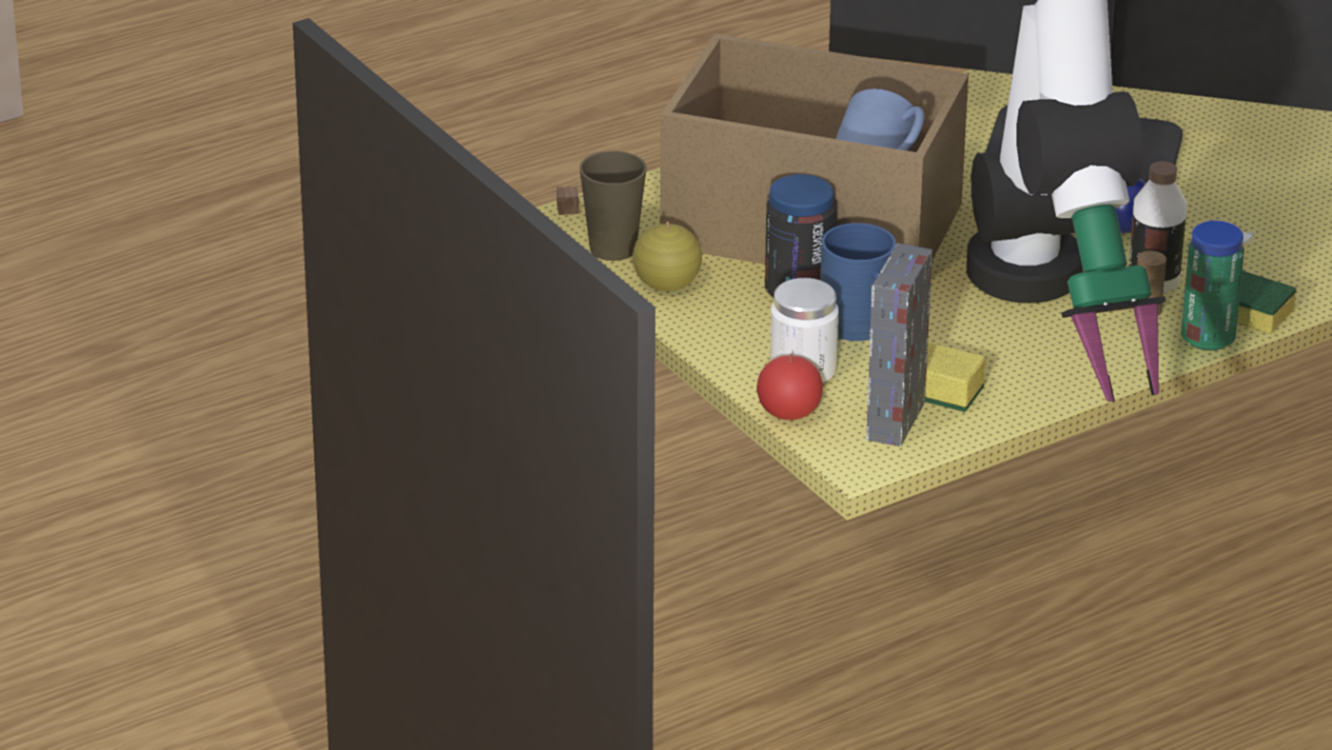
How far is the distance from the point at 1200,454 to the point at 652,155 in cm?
111.3

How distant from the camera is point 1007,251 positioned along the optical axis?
14.656ft

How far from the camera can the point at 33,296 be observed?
232.27 inches

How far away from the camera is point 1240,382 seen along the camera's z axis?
18.795ft

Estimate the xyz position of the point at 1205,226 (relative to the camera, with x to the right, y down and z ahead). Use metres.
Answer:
(0.581, -0.160, 4.346)

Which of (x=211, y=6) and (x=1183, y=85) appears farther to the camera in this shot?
(x=211, y=6)

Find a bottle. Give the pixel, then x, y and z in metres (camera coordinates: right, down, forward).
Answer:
(1160,221), at (0.542, -0.169, 4.436)

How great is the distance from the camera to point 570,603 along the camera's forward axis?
164.17 inches

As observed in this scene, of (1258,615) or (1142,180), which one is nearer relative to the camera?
(1142,180)

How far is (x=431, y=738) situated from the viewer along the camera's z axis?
4.59 meters

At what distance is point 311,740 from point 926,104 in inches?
45.30

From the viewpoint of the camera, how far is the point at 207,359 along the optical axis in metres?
5.76

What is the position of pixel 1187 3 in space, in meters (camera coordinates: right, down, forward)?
(0.595, -0.423, 4.607)

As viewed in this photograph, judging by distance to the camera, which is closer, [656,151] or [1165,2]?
[1165,2]

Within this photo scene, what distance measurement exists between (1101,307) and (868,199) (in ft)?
1.31

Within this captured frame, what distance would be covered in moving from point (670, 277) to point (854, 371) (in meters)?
0.24

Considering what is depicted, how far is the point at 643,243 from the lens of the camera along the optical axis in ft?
14.61

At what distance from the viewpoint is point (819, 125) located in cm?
464.0
